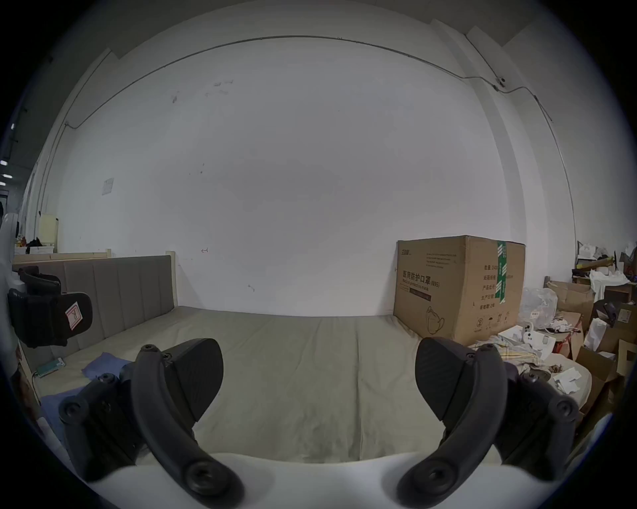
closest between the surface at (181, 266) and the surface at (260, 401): The surface at (260, 401)
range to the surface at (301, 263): 44.3 in
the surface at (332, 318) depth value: 42.8 in
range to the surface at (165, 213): 41.7 in
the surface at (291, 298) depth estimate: 44.3 in
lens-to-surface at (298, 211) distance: 43.8 in
